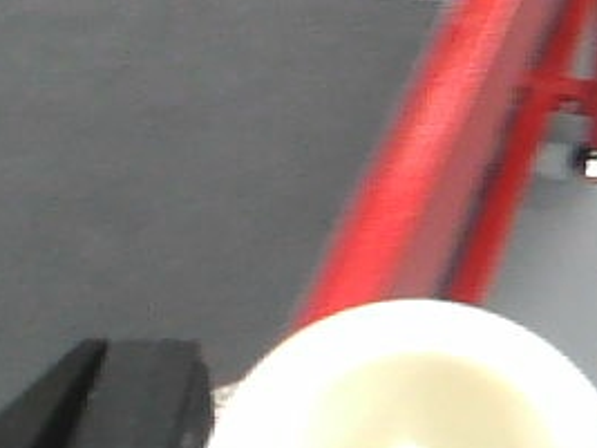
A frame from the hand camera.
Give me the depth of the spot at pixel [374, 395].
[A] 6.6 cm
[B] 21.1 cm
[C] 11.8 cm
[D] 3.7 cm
C
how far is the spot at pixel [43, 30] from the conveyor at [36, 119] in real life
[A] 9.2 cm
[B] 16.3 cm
A
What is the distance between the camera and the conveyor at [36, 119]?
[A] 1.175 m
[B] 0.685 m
B
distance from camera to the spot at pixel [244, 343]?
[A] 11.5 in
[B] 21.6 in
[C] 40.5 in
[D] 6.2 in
B
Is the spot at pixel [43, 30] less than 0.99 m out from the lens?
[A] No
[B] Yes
B
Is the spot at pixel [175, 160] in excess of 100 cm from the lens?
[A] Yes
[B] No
B
